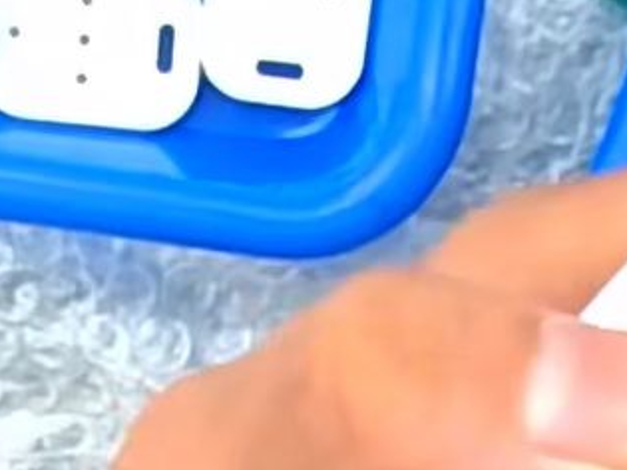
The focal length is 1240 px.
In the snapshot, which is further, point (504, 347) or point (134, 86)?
point (134, 86)

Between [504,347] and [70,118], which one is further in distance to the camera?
[70,118]

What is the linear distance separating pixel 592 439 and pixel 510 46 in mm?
142

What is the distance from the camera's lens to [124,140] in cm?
22.9

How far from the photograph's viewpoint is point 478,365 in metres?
0.10

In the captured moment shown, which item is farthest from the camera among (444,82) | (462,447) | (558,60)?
(558,60)

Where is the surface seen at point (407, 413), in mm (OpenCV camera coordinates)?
(8, 15, 103)

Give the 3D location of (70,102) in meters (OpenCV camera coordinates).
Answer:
(-0.044, -0.024, 0.228)

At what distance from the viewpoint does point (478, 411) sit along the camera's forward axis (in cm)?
10.4

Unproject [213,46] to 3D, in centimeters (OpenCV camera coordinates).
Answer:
(-1.8, -3.4, 22.8)

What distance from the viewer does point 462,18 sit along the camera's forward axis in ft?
0.69

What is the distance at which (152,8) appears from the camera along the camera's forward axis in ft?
0.74

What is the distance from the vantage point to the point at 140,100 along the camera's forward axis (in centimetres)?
22.9

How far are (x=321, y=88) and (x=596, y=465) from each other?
0.14 m

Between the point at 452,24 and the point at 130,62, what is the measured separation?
0.196 ft

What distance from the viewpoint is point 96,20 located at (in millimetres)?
227

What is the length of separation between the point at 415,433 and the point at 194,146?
5.25 inches

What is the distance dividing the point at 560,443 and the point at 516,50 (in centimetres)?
14.2

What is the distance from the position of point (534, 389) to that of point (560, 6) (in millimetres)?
143

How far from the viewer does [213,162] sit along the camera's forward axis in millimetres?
228

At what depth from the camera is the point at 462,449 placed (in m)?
0.10

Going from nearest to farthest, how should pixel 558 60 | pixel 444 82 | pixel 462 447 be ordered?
pixel 462 447
pixel 444 82
pixel 558 60

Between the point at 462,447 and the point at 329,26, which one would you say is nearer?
the point at 462,447
